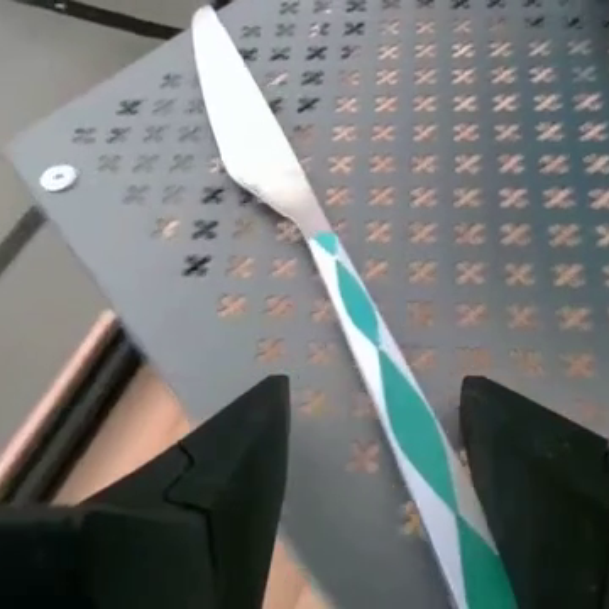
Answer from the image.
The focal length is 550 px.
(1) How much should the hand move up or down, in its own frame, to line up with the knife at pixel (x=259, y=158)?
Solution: up: 4.3 centimeters
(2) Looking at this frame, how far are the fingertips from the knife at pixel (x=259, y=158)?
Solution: 7.8 centimeters
